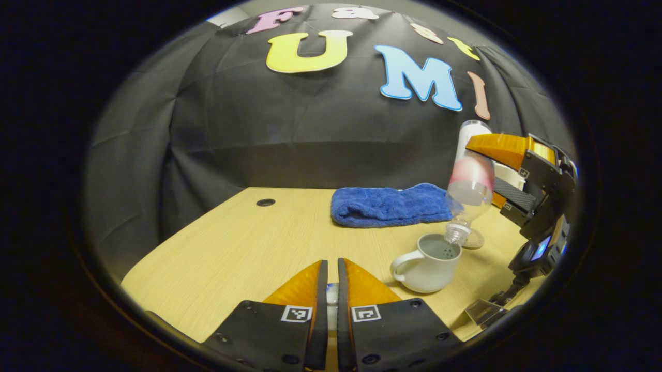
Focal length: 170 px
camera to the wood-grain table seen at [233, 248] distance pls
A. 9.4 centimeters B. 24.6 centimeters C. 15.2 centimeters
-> B
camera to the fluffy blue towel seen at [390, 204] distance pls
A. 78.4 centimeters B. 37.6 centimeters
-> B
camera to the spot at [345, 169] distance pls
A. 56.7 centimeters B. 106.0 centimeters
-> A
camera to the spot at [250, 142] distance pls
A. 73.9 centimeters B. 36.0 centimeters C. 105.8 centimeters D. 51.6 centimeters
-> D
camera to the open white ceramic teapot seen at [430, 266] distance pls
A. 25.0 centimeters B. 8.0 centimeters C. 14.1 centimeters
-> C
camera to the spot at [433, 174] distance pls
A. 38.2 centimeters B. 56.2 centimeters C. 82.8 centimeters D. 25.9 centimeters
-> B
